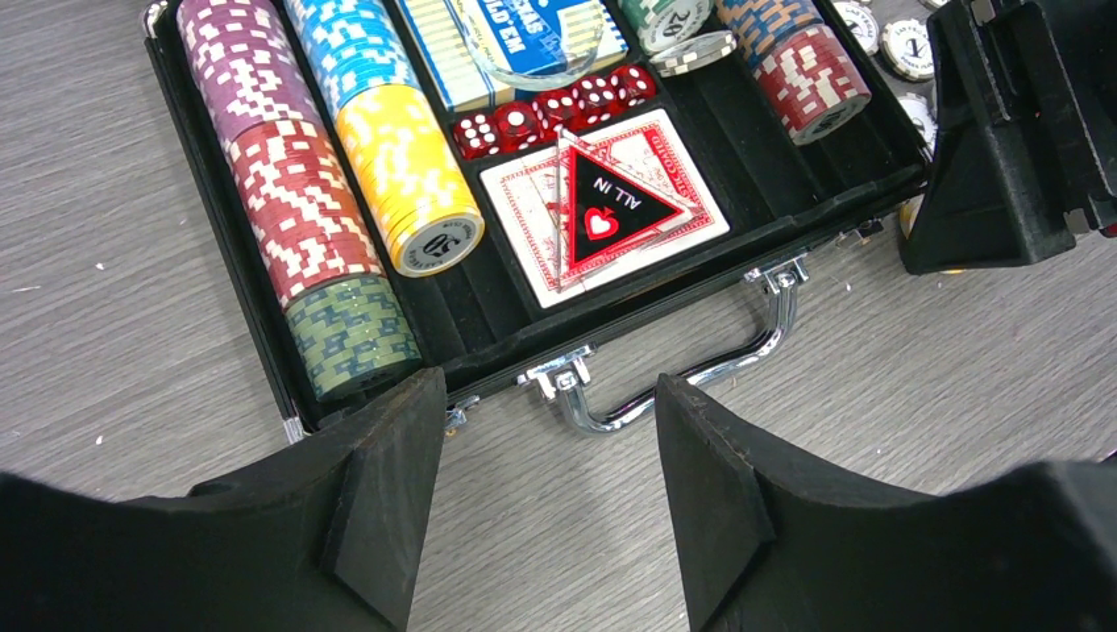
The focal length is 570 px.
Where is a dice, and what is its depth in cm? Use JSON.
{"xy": [518, 124], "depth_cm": 24.7}
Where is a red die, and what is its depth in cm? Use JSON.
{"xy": [474, 134], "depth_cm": 24.2}
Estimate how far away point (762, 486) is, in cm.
7.5
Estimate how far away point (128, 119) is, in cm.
25.5
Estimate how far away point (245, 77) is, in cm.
21.4
